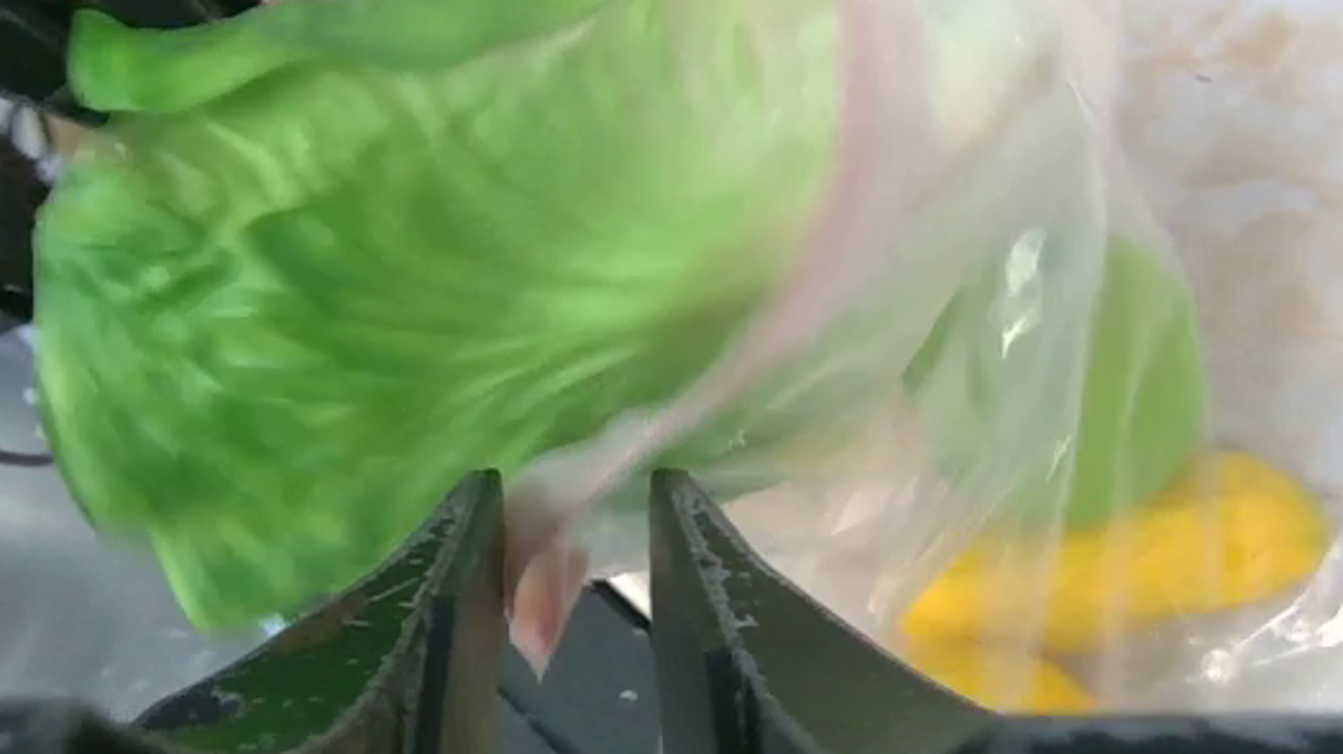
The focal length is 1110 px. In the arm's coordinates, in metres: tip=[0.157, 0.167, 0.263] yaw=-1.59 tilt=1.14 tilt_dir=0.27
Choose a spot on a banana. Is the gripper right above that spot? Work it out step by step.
Banana: at (1160, 545)
Spot straight below the gripper: (593, 488)
Gap right in the picture ~ 0.053 m
Gap up in the picture ~ -0.008 m
Picture right, in the arm's axes = (cos(yaw), sin(yaw)) = (cos(-1.59), sin(-1.59)) = (-0.019, -1.000)
Picture up, in the arm's axes = (-sin(yaw), cos(yaw)) = (1.000, -0.019)
Move = gap right * picture right + gap up * picture up = 0.053 * (-0.019, -1.000) + (-0.008) * (1.000, -0.019) = (-0.009, -0.053) m
Target = tip + move = (0.157, 0.167) + (-0.009, -0.053) = (0.148, 0.114) m
Length of the move = sqrt((-0.009)**2 + (-0.053)**2) = 0.054 m
Lined up (within 0.02 m)? 0.054 >= 0.02, so no
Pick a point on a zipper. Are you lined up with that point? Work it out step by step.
Zipper: at (888, 98)
Spot straight below the gripper: (593, 488)
Gap right in the picture ~ 0.039 m
Gap up in the picture ~ 0.055 m
Picture right, in the arm's axes = (cos(yaw), sin(yaw)) = (cos(-1.59), sin(-1.59)) = (-0.019, -1.000)
Picture up, in the arm's axes = (-sin(yaw), cos(yaw)) = (1.000, -0.019)
Move = gap right * picture right + gap up * picture up = 0.039 * (-0.019, -1.000) + 0.055 * (1.000, -0.019) = (0.054, -0.040) m
Target = tip + move = (0.157, 0.167) + (0.054, -0.040) = (0.211, 0.127) m
Length of the move = sqrt(0.054**2 + (-0.040)**2) = 0.067 m
Lined up (within 0.02 m)? 0.067 >= 0.02, so no
